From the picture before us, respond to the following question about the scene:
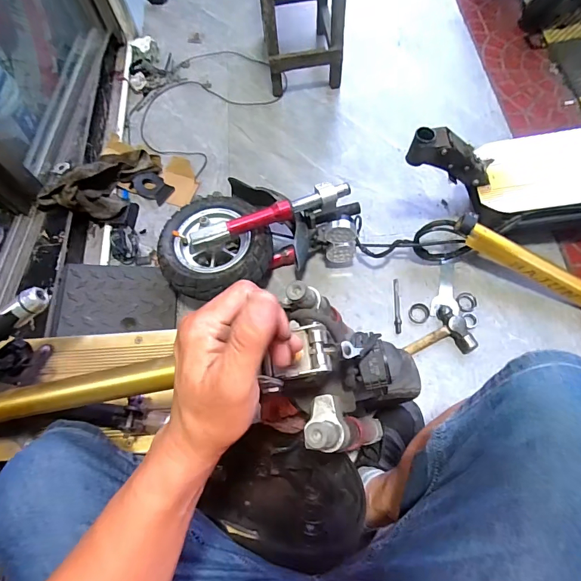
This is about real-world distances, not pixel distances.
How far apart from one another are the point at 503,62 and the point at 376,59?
0.394 metres

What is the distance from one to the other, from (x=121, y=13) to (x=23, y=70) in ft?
1.187

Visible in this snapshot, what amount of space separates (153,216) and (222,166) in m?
0.240

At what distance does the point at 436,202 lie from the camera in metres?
0.999

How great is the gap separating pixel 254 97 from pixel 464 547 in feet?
3.962

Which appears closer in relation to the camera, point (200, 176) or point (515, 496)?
point (515, 496)

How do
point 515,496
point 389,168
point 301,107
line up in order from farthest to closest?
point 301,107
point 389,168
point 515,496

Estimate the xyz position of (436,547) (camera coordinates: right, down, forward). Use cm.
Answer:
(14.7, 25.8, 38.8)

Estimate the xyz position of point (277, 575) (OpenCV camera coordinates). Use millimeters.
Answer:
(-15, 329, 445)

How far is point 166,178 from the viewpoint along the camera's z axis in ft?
3.511

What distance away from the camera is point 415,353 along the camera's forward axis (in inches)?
33.40

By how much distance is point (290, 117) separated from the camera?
1.155 meters

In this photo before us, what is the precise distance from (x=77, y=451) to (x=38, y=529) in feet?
0.246

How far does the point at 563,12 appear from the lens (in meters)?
1.262

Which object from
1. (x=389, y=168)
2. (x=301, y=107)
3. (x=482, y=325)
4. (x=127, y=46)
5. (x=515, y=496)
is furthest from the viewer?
(x=127, y=46)

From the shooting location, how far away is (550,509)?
334mm

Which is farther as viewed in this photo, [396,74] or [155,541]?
[396,74]

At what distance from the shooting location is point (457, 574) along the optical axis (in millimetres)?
372

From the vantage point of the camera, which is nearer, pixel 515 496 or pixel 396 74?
pixel 515 496

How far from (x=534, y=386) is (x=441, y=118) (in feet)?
3.276

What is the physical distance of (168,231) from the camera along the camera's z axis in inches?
33.07

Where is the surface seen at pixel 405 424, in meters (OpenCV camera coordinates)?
(0.218, 0.254, 0.733)

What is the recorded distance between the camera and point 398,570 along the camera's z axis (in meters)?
0.404
